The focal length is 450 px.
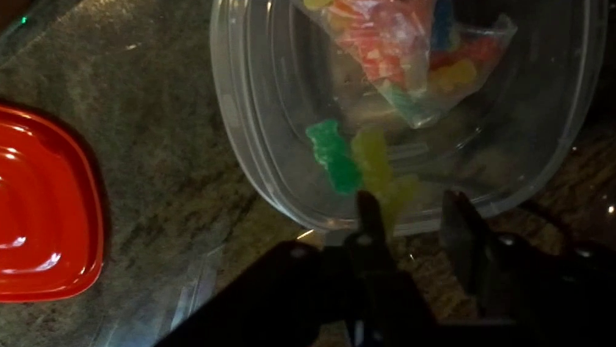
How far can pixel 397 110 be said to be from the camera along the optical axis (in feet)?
0.872

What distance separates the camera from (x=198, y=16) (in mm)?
261

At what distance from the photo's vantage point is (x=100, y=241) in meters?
0.327

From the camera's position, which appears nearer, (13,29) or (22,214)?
(13,29)

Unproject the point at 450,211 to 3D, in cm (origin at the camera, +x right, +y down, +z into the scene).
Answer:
(5.3, 1.4, 16.3)

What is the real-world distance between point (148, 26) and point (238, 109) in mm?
103

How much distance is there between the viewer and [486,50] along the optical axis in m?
0.243

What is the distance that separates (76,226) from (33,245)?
0.115 ft

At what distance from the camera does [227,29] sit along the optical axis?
7.29 inches

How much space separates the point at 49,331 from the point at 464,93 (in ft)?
1.205

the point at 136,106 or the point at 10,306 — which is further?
the point at 10,306

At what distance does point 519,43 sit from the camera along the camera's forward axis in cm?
27.5

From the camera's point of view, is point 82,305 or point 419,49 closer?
point 419,49

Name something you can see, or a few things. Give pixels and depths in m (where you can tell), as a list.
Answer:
- blurred yellow gummy (373, 152)
- lunchbox (226, 73): 0.197 m
- green gummy (334, 158)

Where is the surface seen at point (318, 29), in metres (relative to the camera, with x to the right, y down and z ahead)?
(0.006, -0.085, 0.266)

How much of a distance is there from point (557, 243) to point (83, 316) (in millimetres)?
384

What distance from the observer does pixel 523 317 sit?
9.1 cm

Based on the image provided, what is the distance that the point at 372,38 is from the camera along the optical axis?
22.8 cm
